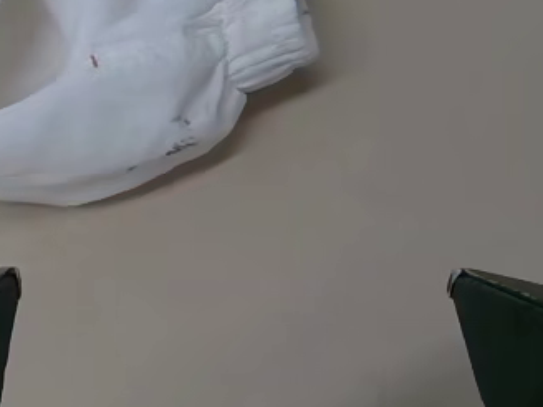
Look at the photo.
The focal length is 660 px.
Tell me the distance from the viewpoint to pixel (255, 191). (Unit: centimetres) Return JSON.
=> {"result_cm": 18.7}
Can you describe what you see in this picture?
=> A white fabric item with a gathered, ribbed section and a few small dark marks lies on a plain beige surface, with two dark gripper fingers at the lower left and right edges.
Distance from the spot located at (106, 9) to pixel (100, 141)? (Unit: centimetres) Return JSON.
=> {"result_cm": 5.1}
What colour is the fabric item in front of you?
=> White
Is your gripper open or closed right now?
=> My gripper is open.
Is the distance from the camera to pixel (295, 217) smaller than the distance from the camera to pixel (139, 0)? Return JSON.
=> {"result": true}
